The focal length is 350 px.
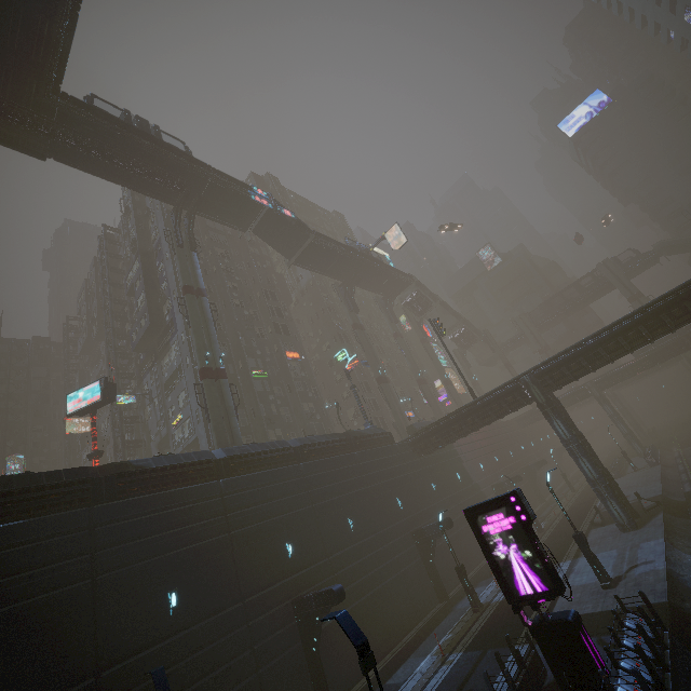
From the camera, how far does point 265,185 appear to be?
7338 centimetres

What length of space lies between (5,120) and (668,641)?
46.3 metres

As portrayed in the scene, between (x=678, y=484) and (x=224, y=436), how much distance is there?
41.7m

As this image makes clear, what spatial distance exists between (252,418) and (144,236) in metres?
29.4

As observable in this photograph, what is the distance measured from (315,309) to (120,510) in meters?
46.3

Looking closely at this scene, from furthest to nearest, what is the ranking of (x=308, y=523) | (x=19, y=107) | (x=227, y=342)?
(x=227, y=342), (x=19, y=107), (x=308, y=523)

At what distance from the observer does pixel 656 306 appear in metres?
22.9

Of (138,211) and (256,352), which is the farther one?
(138,211)

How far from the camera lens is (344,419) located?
52.3 metres

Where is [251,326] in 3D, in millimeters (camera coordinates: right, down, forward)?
(-11715, -2343, 42844)

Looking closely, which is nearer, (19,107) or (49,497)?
(49,497)

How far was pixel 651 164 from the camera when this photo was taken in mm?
71062

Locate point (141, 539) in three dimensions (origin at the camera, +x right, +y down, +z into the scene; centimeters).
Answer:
(-927, 883, 1573)

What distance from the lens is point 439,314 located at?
67000mm

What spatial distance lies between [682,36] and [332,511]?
88.5 metres

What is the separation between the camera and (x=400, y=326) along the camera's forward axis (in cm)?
7538

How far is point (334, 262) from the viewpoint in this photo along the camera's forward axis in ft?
159

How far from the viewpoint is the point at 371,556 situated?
77.5ft

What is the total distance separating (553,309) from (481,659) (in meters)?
67.6

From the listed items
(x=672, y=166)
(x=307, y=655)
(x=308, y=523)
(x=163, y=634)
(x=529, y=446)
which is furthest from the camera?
(x=672, y=166)

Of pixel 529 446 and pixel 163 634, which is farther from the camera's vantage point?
pixel 529 446

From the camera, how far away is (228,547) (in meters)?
17.9

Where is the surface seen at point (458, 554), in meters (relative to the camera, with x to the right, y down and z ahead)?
(9.84, 18.23, 30.14)
